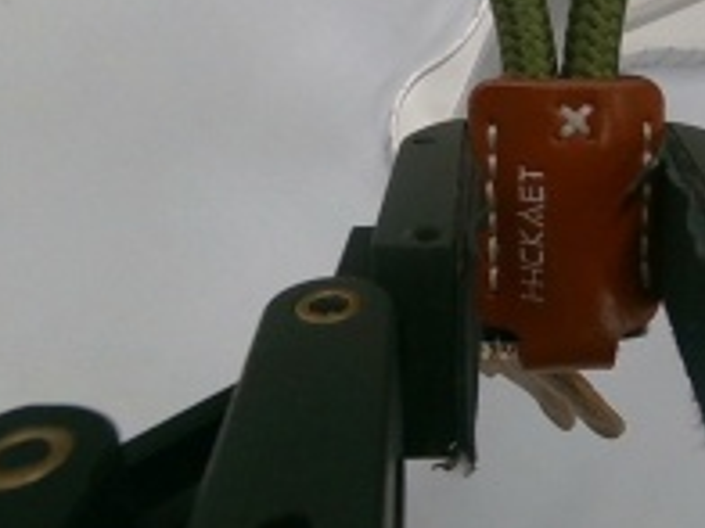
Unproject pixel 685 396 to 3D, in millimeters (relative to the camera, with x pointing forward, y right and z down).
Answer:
(269, 119, 49)

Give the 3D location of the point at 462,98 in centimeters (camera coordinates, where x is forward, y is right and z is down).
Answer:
(25.5, 3.6, -5.5)

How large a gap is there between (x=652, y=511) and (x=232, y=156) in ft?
0.622

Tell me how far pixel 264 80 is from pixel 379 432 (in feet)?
0.760

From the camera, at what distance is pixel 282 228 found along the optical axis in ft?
0.893

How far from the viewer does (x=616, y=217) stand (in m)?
0.094

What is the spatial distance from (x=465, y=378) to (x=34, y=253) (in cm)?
21.6

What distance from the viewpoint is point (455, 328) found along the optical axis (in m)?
0.080

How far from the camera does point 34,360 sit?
264 millimetres

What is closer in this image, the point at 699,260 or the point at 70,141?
the point at 699,260

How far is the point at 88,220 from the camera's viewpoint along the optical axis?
0.888ft

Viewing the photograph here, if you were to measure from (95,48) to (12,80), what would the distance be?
0.088ft

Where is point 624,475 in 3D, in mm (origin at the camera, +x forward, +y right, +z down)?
(265, 94, 74)

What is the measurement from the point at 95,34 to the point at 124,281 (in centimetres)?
8.4

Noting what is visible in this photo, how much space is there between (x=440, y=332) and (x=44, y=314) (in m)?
0.212

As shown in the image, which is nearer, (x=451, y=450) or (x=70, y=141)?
(x=451, y=450)

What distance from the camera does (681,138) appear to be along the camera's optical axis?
94mm

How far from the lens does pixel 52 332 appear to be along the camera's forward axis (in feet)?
0.872

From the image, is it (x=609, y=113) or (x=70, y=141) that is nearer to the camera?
(x=609, y=113)

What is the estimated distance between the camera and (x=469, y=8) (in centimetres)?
28.4

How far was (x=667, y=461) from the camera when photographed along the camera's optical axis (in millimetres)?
266
